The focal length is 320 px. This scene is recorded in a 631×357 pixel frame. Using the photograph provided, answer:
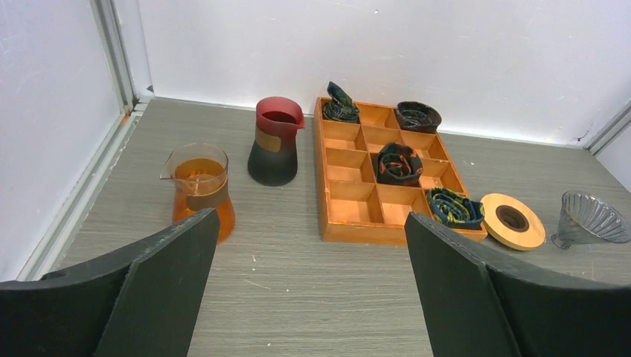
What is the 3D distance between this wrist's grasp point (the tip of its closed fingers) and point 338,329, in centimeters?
31.6

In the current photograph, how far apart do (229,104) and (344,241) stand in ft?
1.35

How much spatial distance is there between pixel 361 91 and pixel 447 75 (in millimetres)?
194

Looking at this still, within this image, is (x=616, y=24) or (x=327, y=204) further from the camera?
(x=616, y=24)

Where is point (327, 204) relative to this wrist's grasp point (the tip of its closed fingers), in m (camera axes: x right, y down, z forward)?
(0.020, 0.019, 0.340)

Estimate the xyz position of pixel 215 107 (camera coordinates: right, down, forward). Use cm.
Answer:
(-21.5, -15.8, 69.3)

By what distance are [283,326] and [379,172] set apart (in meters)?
0.29

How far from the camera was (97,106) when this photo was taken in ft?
1.91

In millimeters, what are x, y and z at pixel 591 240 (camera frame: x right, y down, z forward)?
(470, 102, 541)

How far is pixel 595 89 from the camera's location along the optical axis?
0.76 meters

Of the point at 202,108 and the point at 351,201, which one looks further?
the point at 202,108

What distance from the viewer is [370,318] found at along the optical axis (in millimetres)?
429

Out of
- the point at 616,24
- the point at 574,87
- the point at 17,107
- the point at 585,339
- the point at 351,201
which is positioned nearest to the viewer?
the point at 585,339

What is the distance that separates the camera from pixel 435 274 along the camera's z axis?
0.368 ft

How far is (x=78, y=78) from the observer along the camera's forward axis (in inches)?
20.12

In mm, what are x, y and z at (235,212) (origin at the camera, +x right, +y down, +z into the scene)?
(-127, 50, 511)

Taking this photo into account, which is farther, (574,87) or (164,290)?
(574,87)

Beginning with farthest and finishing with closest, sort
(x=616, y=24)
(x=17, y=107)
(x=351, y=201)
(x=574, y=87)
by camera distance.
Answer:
(x=574, y=87) → (x=616, y=24) → (x=351, y=201) → (x=17, y=107)

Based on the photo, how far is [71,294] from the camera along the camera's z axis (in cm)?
6.0

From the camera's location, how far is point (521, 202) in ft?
2.00

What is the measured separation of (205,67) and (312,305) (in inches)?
20.23

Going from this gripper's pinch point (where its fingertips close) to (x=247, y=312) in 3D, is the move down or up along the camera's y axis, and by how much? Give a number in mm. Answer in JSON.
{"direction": "down", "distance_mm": 149}

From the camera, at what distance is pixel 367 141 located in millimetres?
674

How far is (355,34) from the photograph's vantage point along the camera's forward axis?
635mm

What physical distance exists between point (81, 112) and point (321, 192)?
0.42 m

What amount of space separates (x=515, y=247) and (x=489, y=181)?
18.1cm

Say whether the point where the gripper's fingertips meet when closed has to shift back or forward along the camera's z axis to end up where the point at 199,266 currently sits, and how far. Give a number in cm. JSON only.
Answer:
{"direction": "back", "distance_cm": 2.4}
